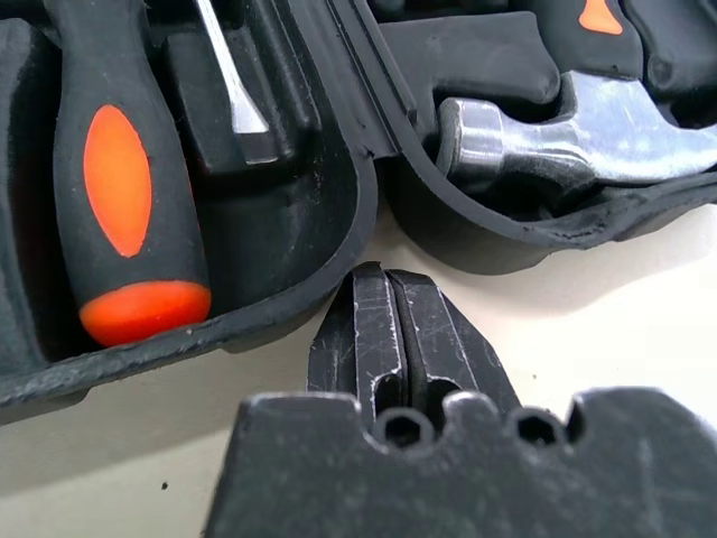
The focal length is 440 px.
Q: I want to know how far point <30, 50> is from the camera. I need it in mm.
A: 95 mm.
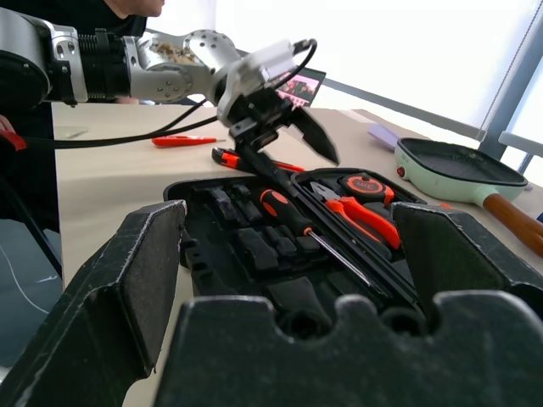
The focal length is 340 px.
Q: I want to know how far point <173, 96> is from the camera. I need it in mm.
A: 328 mm.
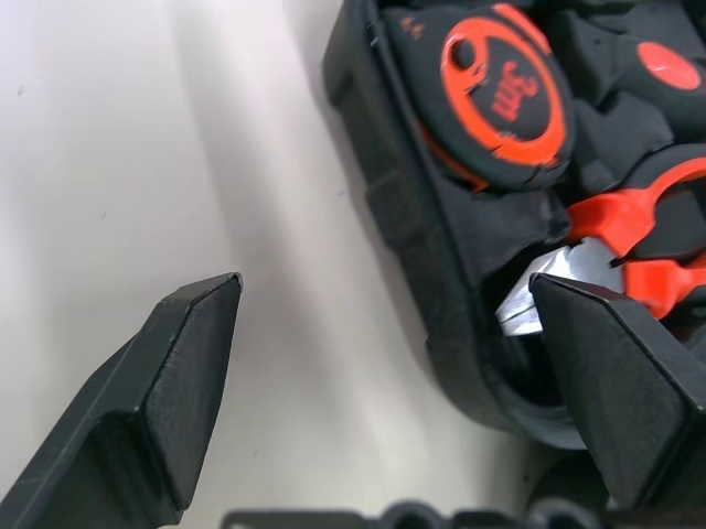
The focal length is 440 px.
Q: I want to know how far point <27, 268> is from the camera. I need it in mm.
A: 87 mm.
